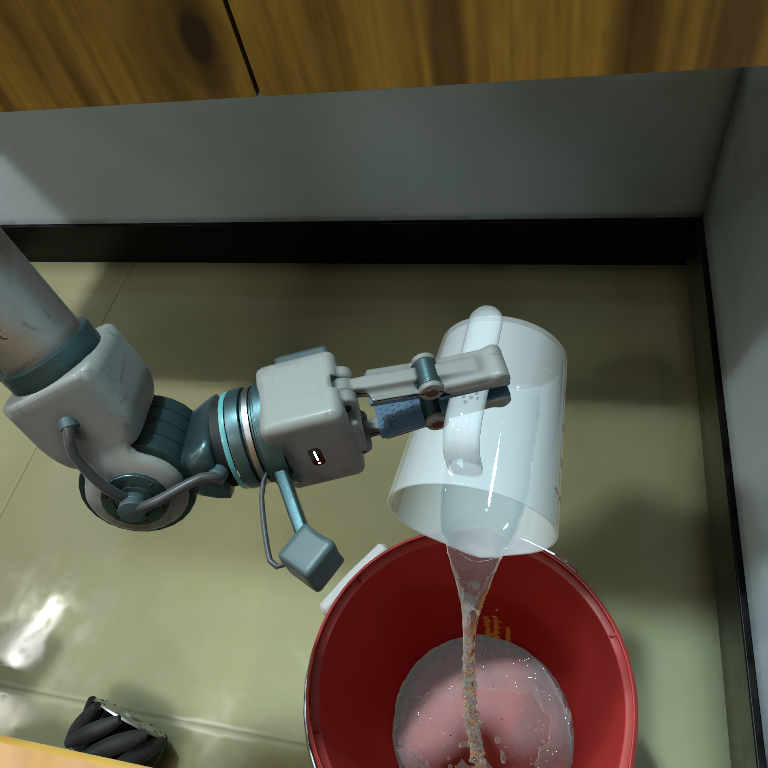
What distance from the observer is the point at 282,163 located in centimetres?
110.6

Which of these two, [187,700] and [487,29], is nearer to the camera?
[487,29]

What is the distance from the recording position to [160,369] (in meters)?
1.195

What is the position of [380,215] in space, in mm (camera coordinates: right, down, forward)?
(-6, -293, 1161)

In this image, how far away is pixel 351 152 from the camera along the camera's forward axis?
3.485 ft

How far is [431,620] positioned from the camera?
776mm

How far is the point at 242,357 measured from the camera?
117.7 centimetres

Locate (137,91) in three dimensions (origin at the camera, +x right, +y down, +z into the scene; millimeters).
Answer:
(-184, -218, 498)

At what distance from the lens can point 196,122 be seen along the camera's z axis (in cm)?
106.8

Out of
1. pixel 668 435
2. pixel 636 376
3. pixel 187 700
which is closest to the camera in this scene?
pixel 187 700

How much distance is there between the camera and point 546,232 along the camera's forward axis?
3.655ft

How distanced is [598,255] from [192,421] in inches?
35.24

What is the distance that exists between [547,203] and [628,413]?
360mm

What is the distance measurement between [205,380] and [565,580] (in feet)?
2.459

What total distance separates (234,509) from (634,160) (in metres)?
0.788

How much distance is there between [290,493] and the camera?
0.383 m

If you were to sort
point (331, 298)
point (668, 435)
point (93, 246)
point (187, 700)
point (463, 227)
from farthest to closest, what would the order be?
point (93, 246)
point (331, 298)
point (463, 227)
point (668, 435)
point (187, 700)

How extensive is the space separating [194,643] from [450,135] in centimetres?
81.2

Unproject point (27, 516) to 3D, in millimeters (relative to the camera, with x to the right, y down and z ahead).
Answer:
(-568, 211, 1065)

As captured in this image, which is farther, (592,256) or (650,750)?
(592,256)

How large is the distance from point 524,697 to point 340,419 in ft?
1.873

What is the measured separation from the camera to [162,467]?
38.7 cm
